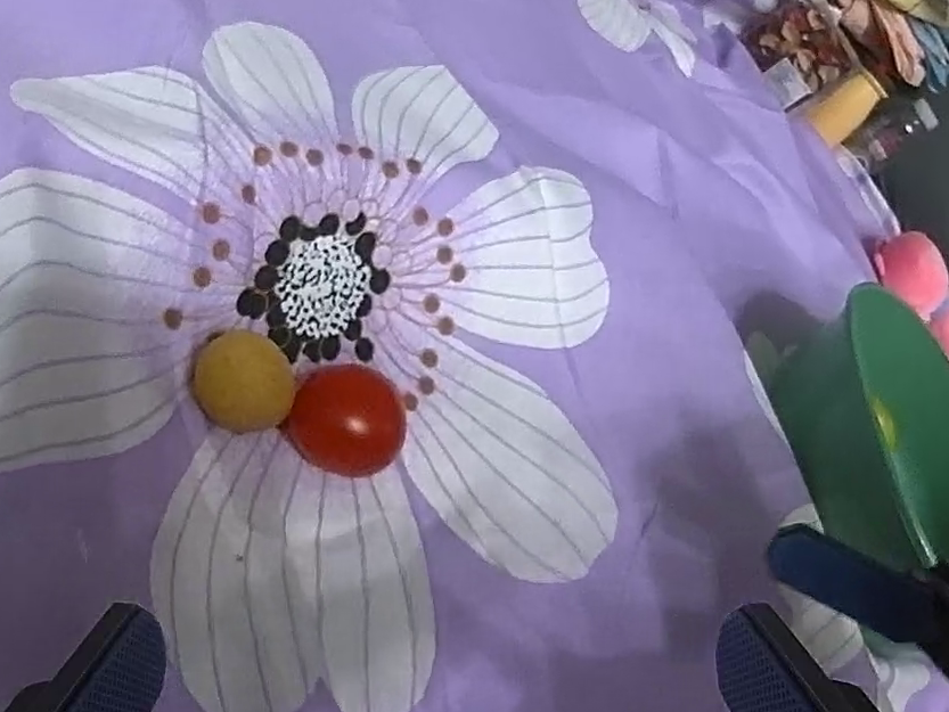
- the red tomato width: 3 cm
- depth of the red tomato: 19 cm
